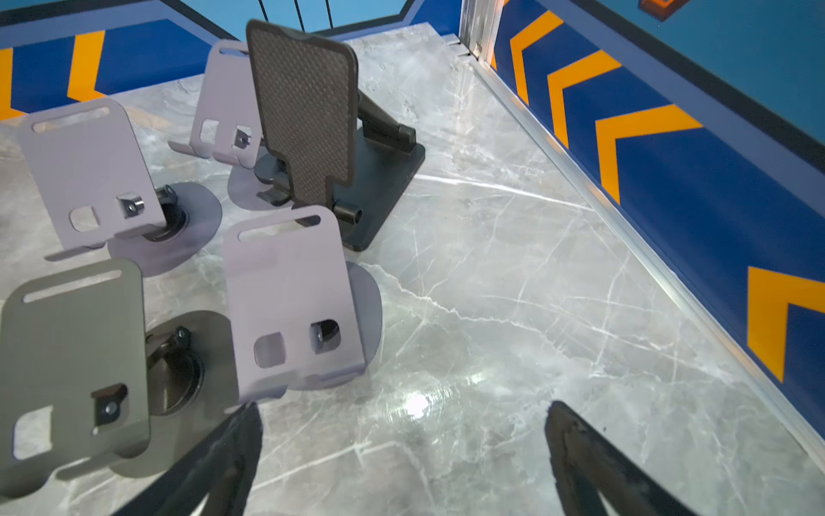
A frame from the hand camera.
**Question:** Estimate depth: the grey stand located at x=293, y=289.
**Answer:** Approx. 14.4 centimeters

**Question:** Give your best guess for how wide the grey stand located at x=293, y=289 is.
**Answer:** Approx. 9.2 centimeters

